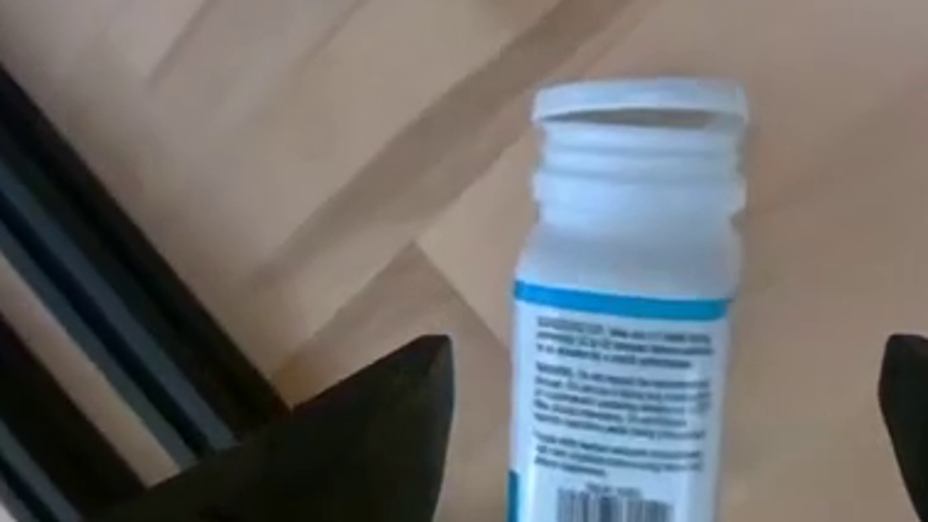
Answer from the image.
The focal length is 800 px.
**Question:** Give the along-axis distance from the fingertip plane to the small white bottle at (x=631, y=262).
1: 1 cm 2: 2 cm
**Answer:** 1

